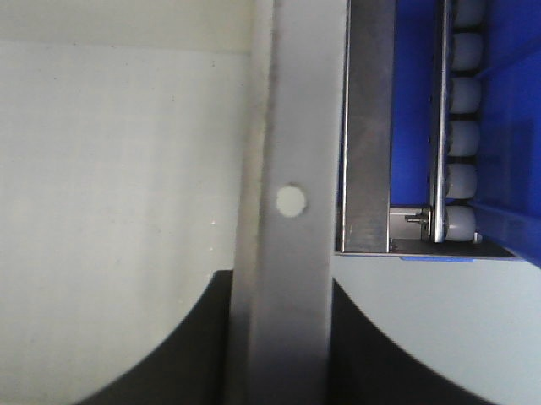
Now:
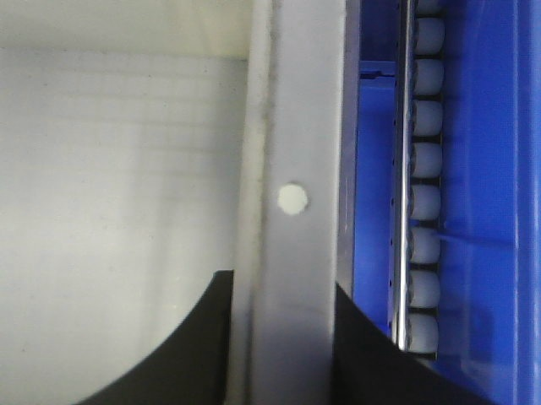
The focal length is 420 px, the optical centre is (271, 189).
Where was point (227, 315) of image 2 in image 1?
on the gripper
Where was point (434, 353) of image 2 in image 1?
[473, 200]
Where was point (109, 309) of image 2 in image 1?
[159, 153]
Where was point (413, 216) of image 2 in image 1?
[453, 70]
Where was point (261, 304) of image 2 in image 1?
moved
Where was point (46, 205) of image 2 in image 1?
[94, 60]
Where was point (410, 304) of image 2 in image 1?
[448, 156]
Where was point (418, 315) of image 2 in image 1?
[456, 167]
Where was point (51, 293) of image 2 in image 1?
[106, 140]
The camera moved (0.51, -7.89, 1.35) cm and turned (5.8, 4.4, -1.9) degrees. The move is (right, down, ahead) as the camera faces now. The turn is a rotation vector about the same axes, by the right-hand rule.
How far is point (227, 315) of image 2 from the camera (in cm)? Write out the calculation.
Match in image 1: it moves with the camera, so can't triangulate
Depth ~ 8.8 cm
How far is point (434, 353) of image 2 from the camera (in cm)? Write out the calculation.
Match in image 1: (473, 200)
Lens distortion: small
Corrected for the turn = (473, 200) rotated by (-5.8, -4.4, 1.9) degrees = (435, 248)
Disparity in y = 248 - 353 = -105 px
Pixels from centre = 248 - 189 = 59 px
Depth = (focal length * move down - pixels from centre * move ahead) / disparity = (420 * (-7.89) - 59 * 1.35) / (-105) = (-3313.8 - 79.65) / (-105) = -3393.45 / (-105) = 32.3 cm
